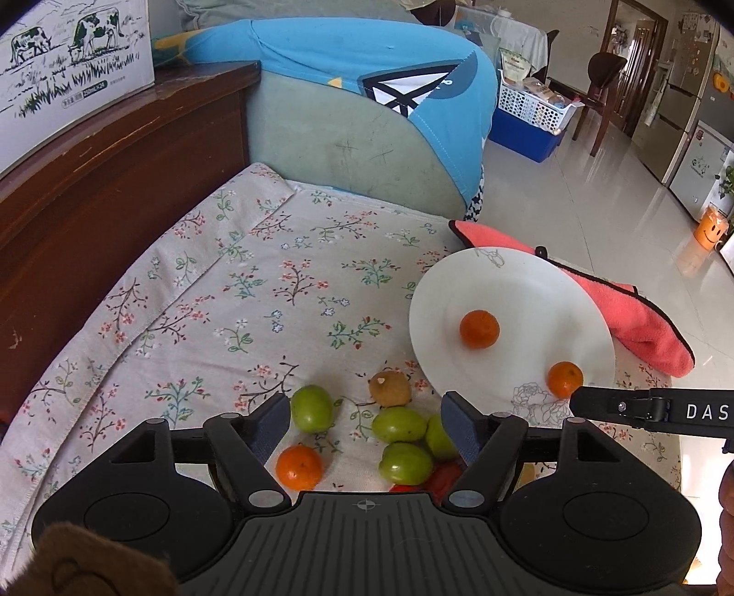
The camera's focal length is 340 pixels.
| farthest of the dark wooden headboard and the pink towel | The pink towel. |
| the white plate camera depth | 306 mm. |
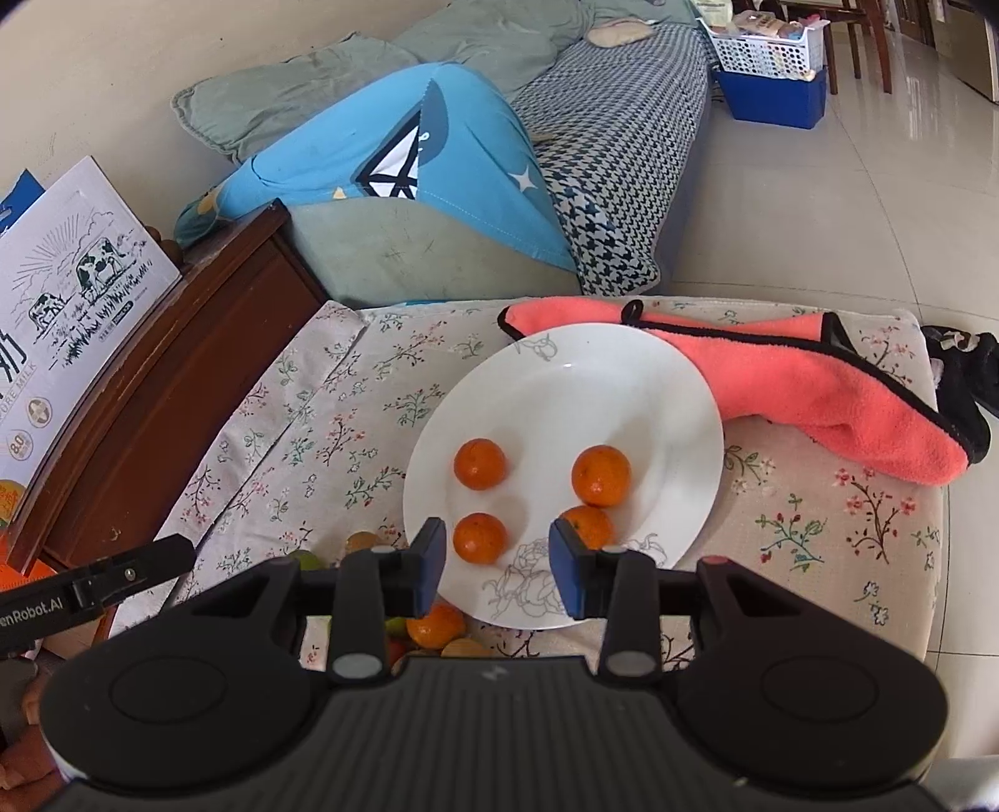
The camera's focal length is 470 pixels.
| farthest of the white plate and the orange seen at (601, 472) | The white plate. |
